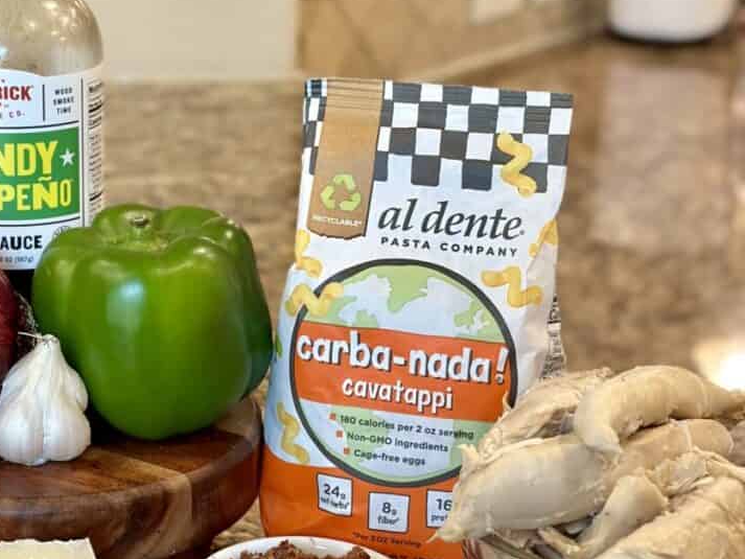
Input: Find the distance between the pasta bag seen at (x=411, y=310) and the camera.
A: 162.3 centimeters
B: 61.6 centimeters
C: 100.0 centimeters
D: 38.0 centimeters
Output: C
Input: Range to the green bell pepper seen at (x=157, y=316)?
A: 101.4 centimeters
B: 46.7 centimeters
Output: A
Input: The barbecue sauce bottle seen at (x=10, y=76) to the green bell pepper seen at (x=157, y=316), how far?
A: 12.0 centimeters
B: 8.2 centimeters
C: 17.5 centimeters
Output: A
